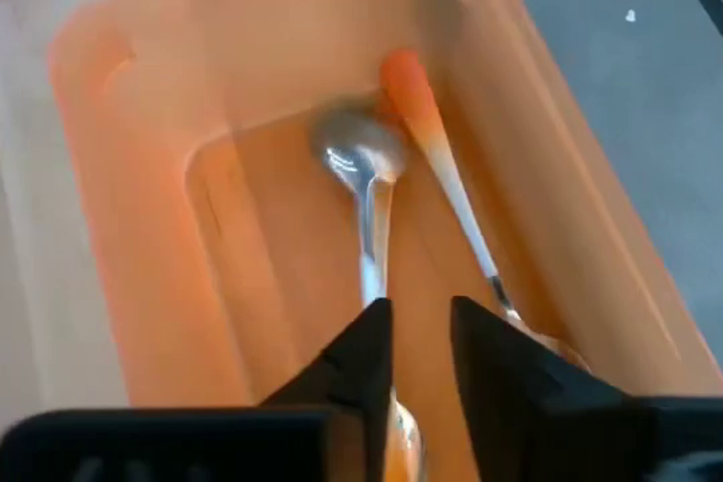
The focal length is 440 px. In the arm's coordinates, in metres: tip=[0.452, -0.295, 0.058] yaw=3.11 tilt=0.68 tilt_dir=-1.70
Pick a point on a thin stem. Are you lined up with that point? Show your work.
Thin stem: at (375, 273)
Going straight down, the gripper lands at: (400, 336)
Gap right in the picture ≈ -0.010 m
Gap up in the picture ≈ 0.023 m
Picture right, in the arm's axes = (cos(yaw), sin(yaw)) = (cos(3.11), sin(3.11)) = (-1.000, 0.032)
Picture up, in the arm's axes = (-sin(yaw), cos(yaw)) = (-0.032, -1.000)
Move = gap right · picture right + gap up · picture up = -0.010 · (-1.000, 0.032) + 0.023 · (-0.032, -1.000) = (0.009, -0.023) m
New position = tip + move = (0.452, -0.295) + (0.009, -0.023) = (0.461, -0.318) m
Length of the move = √(0.009² + (-0.023)²) = 0.025 m
Lined up (within 0.02 m)? 0.025 ≥ 0.02, so no
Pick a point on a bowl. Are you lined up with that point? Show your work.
Bowl: at (248, 255)
Going straight down, the gripper lands at: (400, 336)
Gap right in the picture ≈ -0.059 m
Gap up in the picture ≈ 0.030 m
Picture right, in the arm's axes = (cos(yaw), sin(yaw)) = (cos(3.11), sin(3.11)) = (-1.000, 0.032)
Picture up, in the arm's axes = (-sin(yaw), cos(yaw)) = (-0.032, -1.000)
Move = gap right · picture right + gap up · picture up = -0.059 · (-1.000, 0.032) + 0.030 · (-0.032, -1.000) = (0.058, -0.032) m
New position = tip + move = (0.452, -0.295) + (0.058, -0.032) = (0.510, -0.327) m
Length of the move = √(0.058² + (-0.032)²) = 0.066 m
Lined up (within 0.02 m)? 0.066 ≥ 0.02, so no
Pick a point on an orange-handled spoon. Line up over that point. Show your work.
Orange-handled spoon: at (411, 94)
Going straight down, the gripper lands at: (400, 336)
Gap right in the picture ≈ 0.003 m
Gap up in the picture ≈ 0.091 m
Picture right, in the arm's axes = (cos(yaw), sin(yaw)) = (cos(3.11), sin(3.11)) = (-1.000, 0.032)
Picture up, in the arm's axes = (-sin(yaw), cos(yaw)) = (-0.032, -1.000)
Move = gap right · picture right + gap up · picture up = 0.003 · (-1.000, 0.032) + 0.091 · (-0.032, -1.000) = (-0.006, -0.091) m
New position = tip + move = (0.452, -0.295) + (-0.006, -0.091) = (0.446, -0.386) m
Length of the move = √((-0.006)² + (-0.091)²) = 0.091 m
Lined up before moving (within 0.02 m)? 0.091 ≥ 0.02, so no
